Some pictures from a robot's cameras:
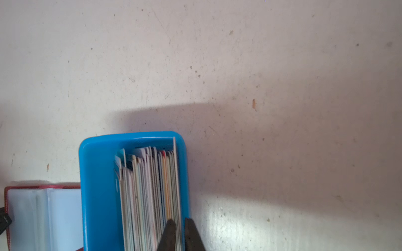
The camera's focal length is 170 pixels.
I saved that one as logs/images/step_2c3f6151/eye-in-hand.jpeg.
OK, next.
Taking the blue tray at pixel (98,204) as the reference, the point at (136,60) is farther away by 5.1 cm.
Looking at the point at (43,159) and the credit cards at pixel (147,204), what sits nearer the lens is the credit cards at pixel (147,204).
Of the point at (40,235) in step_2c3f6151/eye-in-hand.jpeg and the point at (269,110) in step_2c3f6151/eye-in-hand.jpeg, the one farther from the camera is the point at (40,235) in step_2c3f6151/eye-in-hand.jpeg.
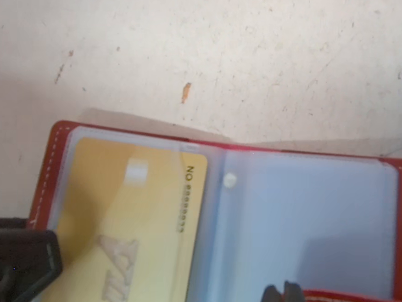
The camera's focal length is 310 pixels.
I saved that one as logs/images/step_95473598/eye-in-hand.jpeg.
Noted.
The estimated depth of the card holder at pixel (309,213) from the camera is 10.7 cm.
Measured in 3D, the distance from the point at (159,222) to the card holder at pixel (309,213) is 5.7 cm.
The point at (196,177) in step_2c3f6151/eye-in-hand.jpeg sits 15.3 cm from the camera.
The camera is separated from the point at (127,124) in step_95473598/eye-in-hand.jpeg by 15.9 cm.
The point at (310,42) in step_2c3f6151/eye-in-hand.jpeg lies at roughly 14.5 cm from the camera.
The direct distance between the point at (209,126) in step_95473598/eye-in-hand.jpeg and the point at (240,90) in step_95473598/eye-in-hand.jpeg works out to 2.1 cm.
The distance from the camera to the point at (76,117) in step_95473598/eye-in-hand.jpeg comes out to 16.9 cm.
